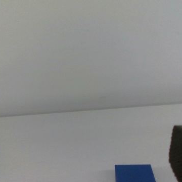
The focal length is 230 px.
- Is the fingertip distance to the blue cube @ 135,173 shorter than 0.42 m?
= Yes.
